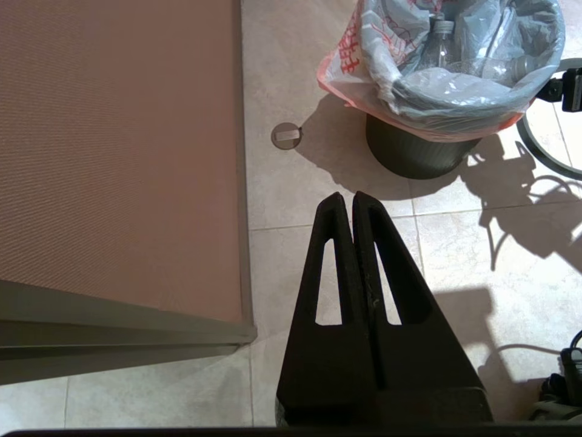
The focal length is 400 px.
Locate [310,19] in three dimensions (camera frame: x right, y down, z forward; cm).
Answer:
(4.3, -44.3, 88.6)

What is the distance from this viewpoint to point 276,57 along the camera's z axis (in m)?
0.85

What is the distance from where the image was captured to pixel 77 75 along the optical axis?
8.98 inches

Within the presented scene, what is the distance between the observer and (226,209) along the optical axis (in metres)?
0.56

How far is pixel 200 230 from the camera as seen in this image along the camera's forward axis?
1.428ft

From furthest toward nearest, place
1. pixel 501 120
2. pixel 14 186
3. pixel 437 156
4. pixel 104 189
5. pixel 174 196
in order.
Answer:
pixel 437 156
pixel 501 120
pixel 174 196
pixel 104 189
pixel 14 186

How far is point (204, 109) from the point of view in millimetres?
502

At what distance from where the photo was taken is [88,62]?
0.24 meters

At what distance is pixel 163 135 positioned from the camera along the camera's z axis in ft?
1.17

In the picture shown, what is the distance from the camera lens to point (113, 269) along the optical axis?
248mm

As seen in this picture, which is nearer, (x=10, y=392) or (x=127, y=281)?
(x=127, y=281)

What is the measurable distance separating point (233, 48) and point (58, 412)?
2.309 ft

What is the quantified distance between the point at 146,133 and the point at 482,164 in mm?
635

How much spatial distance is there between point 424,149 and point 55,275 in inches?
21.13

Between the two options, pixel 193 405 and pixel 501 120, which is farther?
pixel 193 405

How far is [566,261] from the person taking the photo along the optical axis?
0.66 m

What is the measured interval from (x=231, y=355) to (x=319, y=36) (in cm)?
67.8

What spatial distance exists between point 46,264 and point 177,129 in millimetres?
229

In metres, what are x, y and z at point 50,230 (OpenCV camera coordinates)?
(-0.115, 0.006, 0.195)

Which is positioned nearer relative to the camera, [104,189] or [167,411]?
[104,189]

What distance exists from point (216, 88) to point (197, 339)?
0.37 m

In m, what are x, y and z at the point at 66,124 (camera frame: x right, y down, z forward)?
(-0.118, -0.049, 0.215)

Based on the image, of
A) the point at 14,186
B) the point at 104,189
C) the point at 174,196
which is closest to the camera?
the point at 14,186
